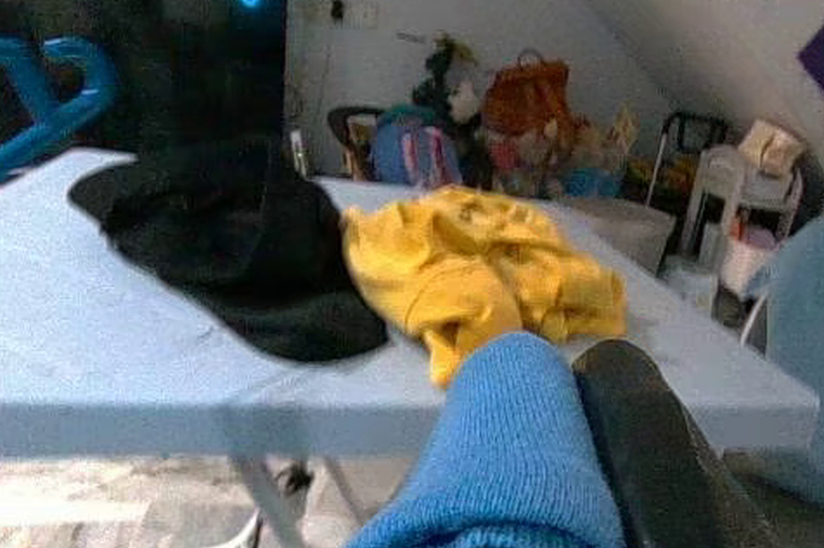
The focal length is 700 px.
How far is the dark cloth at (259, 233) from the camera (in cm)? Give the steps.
Real size ~ 14.4 cm
Endpoints: (194, 299), (309, 184)
Size in pixels = sqrt((309 - 194)**2 + (299 - 184)**2) = 163 px
Distance from the camera = focal length * real size / size in pixels = 700 * 14.4 / 163 = 61.8 cm
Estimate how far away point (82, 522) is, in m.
1.387
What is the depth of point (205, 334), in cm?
54.0
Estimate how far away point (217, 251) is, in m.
0.599
